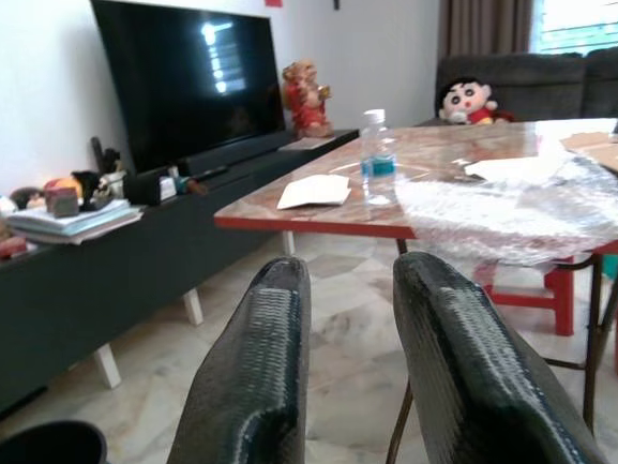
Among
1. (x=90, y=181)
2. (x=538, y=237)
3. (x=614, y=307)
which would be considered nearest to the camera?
(x=538, y=237)

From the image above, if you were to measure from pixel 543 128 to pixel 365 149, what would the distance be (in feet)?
2.268

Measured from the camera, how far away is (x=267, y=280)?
7.9 centimetres

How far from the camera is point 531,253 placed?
1.519 ft

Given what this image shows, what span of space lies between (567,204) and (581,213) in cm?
3.3

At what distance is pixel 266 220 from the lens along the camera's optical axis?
66.4 cm

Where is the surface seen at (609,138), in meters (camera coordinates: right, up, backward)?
(0.498, 0.155, -0.704)

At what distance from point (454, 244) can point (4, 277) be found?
101.7 centimetres

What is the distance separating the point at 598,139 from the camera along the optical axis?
0.704m

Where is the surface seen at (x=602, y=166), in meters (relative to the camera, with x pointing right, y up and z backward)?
(0.422, 0.094, -0.612)

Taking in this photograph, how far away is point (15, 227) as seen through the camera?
1216 mm

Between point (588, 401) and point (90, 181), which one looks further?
point (90, 181)

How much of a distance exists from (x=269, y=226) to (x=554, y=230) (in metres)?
0.385

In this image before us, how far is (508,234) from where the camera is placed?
1.580 feet

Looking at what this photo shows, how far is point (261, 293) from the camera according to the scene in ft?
0.240

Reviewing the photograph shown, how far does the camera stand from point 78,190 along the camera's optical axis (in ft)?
4.538

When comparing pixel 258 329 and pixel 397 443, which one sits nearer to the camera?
pixel 258 329

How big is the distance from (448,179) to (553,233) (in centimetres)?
24.7

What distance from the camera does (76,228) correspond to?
1.127 metres

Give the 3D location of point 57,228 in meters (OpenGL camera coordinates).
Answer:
(-0.644, 0.009, -1.125)

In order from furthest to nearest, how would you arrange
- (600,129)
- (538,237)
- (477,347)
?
(600,129), (538,237), (477,347)

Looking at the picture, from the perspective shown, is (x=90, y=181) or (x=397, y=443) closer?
(x=397, y=443)

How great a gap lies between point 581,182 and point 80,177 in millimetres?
1205
